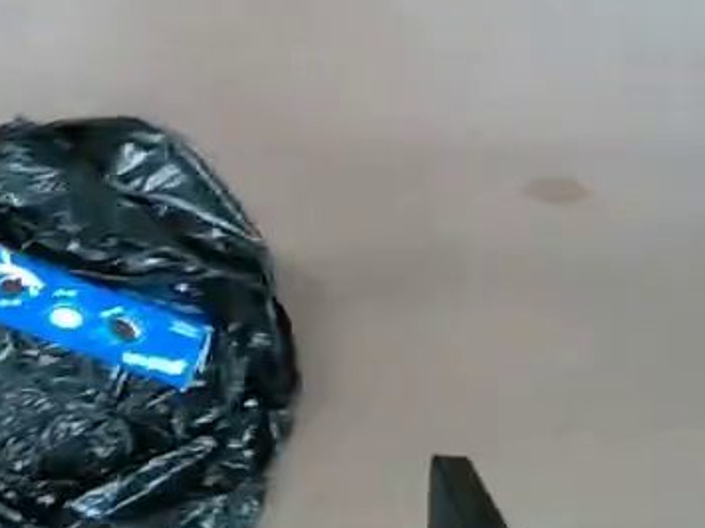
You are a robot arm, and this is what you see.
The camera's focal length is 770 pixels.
Euclidean the blue snack at (86, 316)–the black bag at (108, 435) (centimeters) = 13.5
the blue snack at (86, 316) distance to camera (centimeters) = 54.2
camera-to-surface at (473, 18) distance (centimeters) = 61.4
distance the surface at (638, 346) to the surface at (22, 191) (centimeters) = 53.8
nearer the camera, the black bag at (108, 435) or the surface at (638, 346) = black bag at (108, 435)
more distant of the surface at (277, 24) / the surface at (332, 489) = surface at (332, 489)
the surface at (547, 116) camera range (centimeters) = 64.8
the surface at (453, 346) camera range (centimeters) = 68.4
